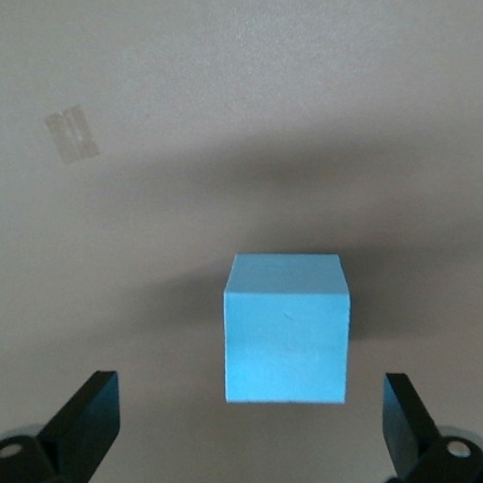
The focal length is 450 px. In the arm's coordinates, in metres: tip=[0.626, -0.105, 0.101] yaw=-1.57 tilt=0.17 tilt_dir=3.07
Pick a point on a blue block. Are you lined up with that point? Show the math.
Blue block: at (288, 329)
Spot straight below the gripper: (258, 333)
Error right in the picture: about 0.014 m
Error up in the picture: about 0.002 m
Picture right, in the arm's axes = (cos(yaw), sin(yaw)) = (cos(-1.57), sin(-1.57)) = (0.001, -1.000)
Picture up, in the arm's axes = (-sin(yaw), cos(yaw)) = (1.000, 0.001)
Move = error right * picture right + error up * picture up = 0.014 * (0.001, -1.000) + 0.002 * (1.000, 0.001) = (0.002, -0.014) m
Goal = tip + move = (0.626, -0.105) + (0.002, -0.014) = (0.628, -0.119) m
Distance to move = sqrt(0.002^2 + (-0.014)^2) = 0.014 m
Lined up (within 0.02 m)? 0.014 < 0.02, so yes
